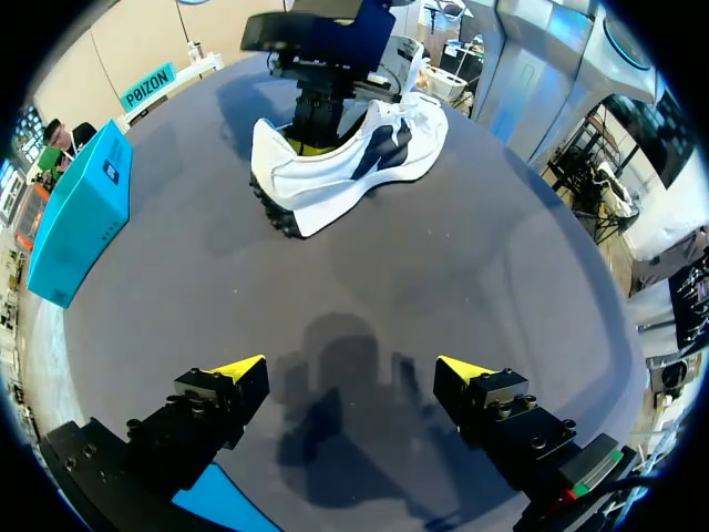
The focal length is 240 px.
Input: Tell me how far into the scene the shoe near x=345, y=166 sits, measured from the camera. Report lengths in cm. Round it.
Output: ~20 cm
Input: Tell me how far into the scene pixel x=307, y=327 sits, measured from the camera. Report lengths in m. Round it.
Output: ~0.21 m
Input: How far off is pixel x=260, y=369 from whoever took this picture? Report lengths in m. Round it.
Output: ~0.09 m
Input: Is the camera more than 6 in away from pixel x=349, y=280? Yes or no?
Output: yes
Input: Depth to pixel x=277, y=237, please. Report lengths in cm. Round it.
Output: ~25 cm
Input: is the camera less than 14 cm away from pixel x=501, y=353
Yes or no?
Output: no
